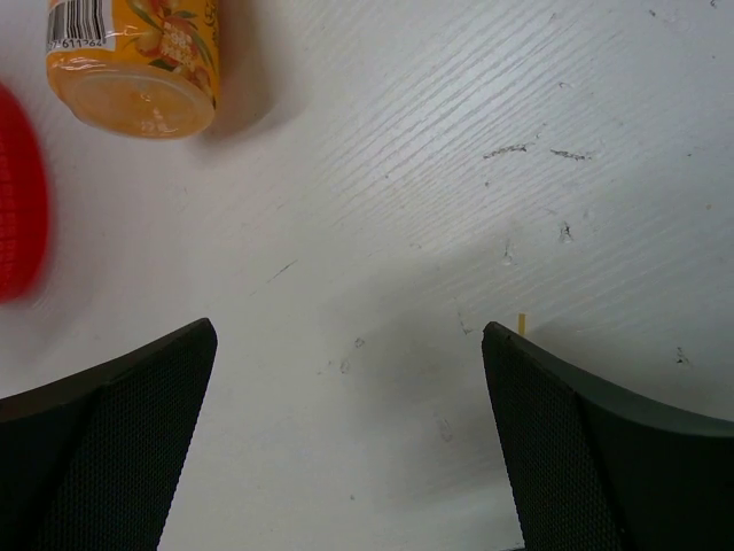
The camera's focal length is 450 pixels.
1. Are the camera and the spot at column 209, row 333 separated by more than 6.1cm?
Yes.
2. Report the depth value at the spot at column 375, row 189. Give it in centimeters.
18.9cm.
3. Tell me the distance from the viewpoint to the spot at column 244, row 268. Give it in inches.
9.1in.
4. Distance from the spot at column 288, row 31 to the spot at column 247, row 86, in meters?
0.032m.
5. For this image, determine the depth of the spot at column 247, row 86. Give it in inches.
8.3in.
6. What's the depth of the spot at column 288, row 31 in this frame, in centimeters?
19.6cm.
